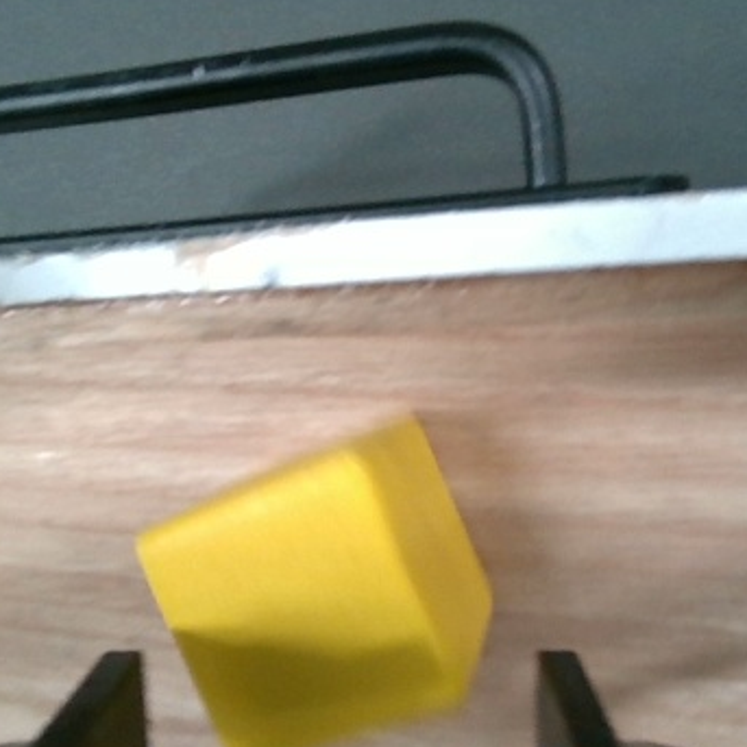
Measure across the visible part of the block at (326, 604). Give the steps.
Physical size ≈ 4.6 cm
Opposite edges: (273, 474), (377, 725)
Size in pixels = √((377 − 273)² + (725 − 474)²) = 272 px
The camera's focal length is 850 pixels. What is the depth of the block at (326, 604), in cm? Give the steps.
Distance = focal length × physical size ÷ size in pixels = 850 × 4.6 ÷ 272 = 14.4 cm
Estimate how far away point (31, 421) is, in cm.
21.1
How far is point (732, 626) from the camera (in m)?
0.186
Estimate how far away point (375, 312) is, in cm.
15.7
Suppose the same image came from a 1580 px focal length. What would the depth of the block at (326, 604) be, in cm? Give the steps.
Distance = focal length × physical size ÷ size in pixels = 1580 × 4.6 ÷ 272 = 26.7 cm
